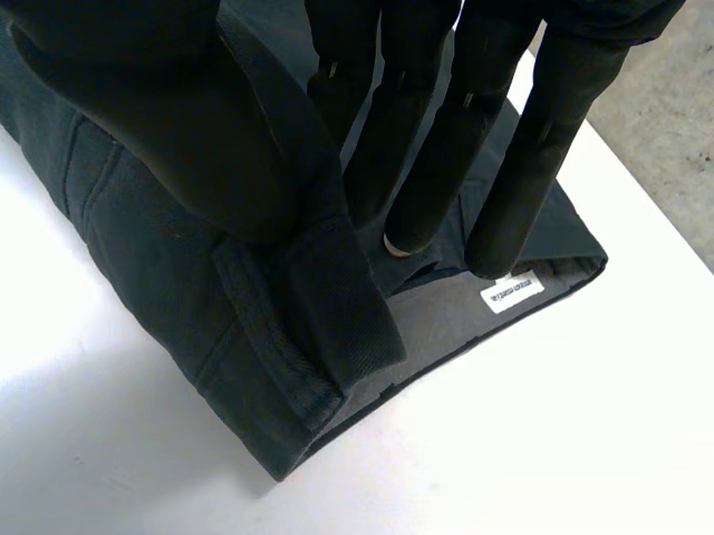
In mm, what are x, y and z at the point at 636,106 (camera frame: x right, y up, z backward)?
(399, 222, -613)

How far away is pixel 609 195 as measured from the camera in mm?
538

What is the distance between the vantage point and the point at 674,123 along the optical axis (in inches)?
23.07

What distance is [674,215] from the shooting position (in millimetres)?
605

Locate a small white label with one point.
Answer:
(512, 290)

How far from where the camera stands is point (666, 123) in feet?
1.943

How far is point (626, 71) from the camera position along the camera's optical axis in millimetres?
615

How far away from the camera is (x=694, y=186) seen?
0.583 meters

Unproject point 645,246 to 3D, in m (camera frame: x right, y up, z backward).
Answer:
(0.344, 0.020, -0.512)

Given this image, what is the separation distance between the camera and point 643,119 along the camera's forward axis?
61.1cm

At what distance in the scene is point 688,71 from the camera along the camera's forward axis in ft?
1.852
